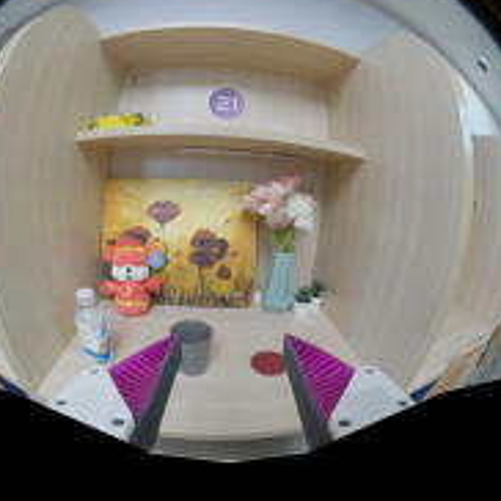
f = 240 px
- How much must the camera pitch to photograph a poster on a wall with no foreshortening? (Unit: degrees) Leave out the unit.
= 16
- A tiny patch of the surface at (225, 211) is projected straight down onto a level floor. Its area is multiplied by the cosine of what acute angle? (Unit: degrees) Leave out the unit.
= 77
